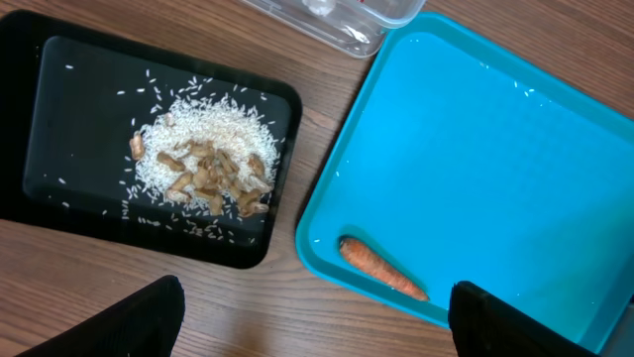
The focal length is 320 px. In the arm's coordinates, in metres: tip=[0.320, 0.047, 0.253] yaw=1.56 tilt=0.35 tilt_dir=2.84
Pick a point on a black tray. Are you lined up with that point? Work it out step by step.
Black tray: at (66, 115)
Where the gripper would land: (292, 181)
Error right in the picture: about -0.227 m
Error up in the picture: about 0.067 m
Picture right, in the arm's axes = (cos(yaw), sin(yaw)) = (cos(1.56), sin(1.56)) = (0.011, 1.000)
Picture up, in the arm's axes = (-sin(yaw), cos(yaw)) = (-1.000, 0.011)
Move = error right * picture right + error up * picture up = -0.227 * (0.011, 1.000) + 0.067 * (-1.000, 0.011) = (-0.069, -0.226) m
Target = tip + move = (0.320, 0.047) + (-0.069, -0.226) = (0.251, -0.179) m
Distance to move = sqrt((-0.069)^2 + (-0.226)^2) = 0.236 m
Lined up (within 0.02 m)? 0.236 >= 0.02, so no
